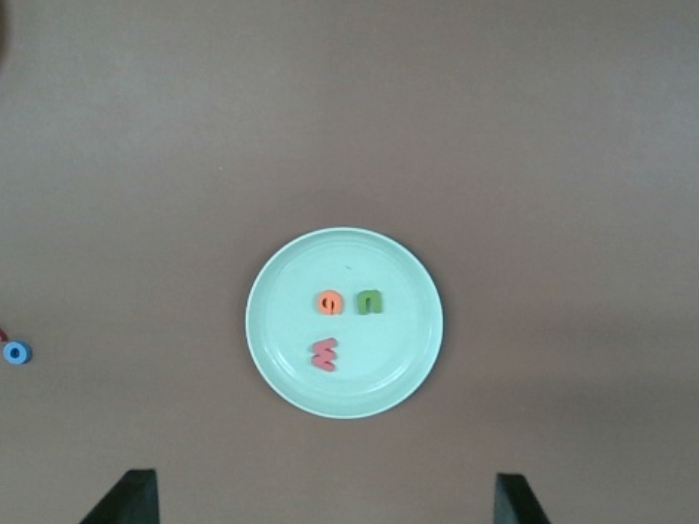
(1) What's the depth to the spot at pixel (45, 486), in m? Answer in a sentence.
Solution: The spot at pixel (45, 486) has a depth from the camera of 0.648 m.
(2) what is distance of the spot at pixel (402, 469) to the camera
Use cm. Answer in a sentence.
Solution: The camera sees the spot at pixel (402, 469) at a depth of 62.1 cm.
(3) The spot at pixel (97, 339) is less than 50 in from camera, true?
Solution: Yes
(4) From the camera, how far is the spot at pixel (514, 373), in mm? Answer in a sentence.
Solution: Seen from the camera, the spot at pixel (514, 373) lies at a depth of 598 mm.
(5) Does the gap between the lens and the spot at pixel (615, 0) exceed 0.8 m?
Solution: No
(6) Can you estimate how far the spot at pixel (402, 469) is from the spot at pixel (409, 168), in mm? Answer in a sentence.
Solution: The estimated distance from the spot at pixel (402, 469) to the spot at pixel (409, 168) is 326 mm.
